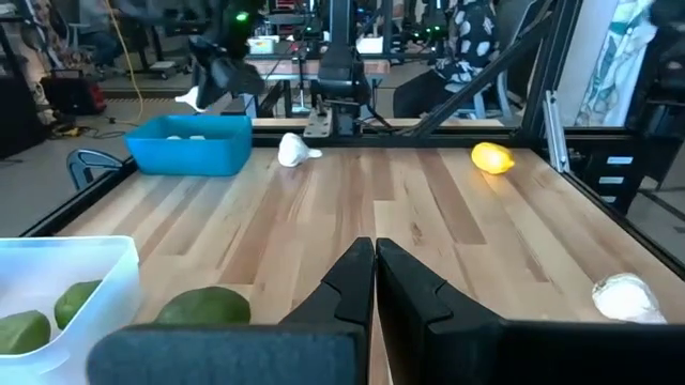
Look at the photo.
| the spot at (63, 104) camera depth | 3376 mm |
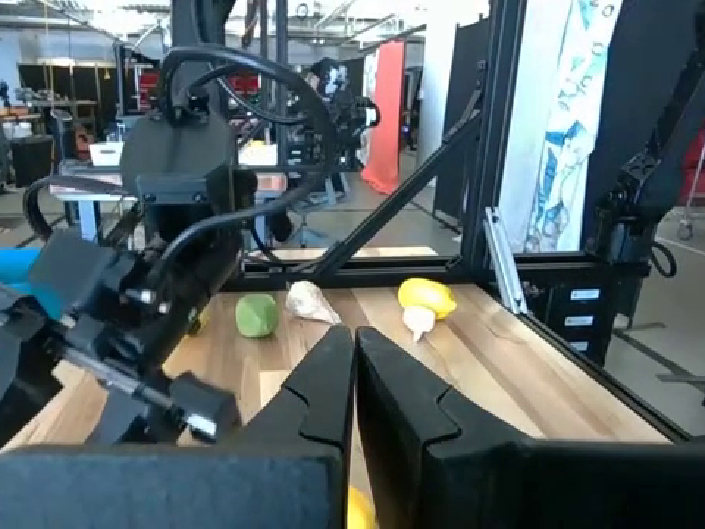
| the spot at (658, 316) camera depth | 2571 mm |
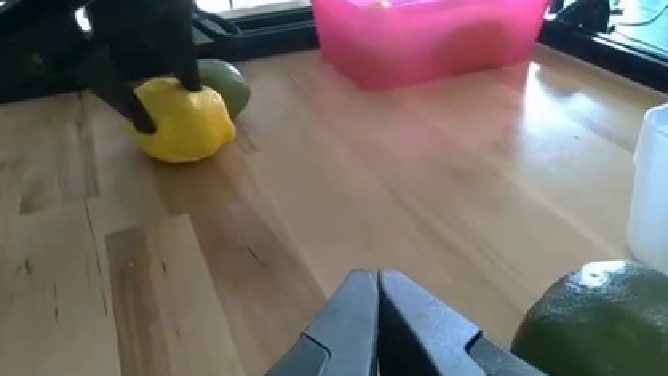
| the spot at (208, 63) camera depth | 369 mm |
